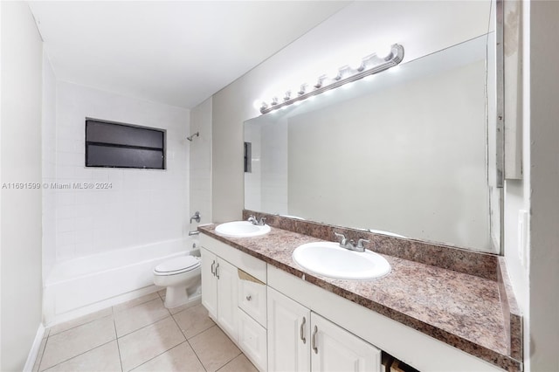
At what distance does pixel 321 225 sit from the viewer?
149 centimetres

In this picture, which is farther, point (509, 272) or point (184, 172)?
point (184, 172)

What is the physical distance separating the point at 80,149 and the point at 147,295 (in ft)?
6.02

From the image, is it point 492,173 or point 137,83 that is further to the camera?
point 137,83

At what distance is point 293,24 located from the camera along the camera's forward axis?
1.50m

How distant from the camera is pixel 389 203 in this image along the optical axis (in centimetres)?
123

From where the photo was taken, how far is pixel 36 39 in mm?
1487

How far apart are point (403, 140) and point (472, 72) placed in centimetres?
39

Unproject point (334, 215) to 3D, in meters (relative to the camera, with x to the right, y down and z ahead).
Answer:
(0.39, 0.21, 1.47)

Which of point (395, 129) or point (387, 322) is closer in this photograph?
point (387, 322)

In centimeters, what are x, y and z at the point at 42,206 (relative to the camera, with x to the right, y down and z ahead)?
(-200, 17, 175)

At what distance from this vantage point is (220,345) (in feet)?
5.17

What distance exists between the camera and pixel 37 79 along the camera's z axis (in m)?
1.54

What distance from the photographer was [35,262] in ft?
5.06

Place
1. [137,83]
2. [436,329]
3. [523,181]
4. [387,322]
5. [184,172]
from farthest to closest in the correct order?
1. [184,172]
2. [137,83]
3. [387,322]
4. [436,329]
5. [523,181]

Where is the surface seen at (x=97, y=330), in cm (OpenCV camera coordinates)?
(-154, 122, 175)

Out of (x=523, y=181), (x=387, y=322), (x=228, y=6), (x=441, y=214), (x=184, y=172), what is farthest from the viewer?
(x=184, y=172)

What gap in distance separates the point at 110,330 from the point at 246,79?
8.49 feet

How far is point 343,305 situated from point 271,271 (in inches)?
17.7

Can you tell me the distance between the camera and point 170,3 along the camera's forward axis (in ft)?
4.21

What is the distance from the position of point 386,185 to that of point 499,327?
2.54 feet

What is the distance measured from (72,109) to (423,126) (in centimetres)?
337

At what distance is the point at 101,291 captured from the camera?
2.06 meters
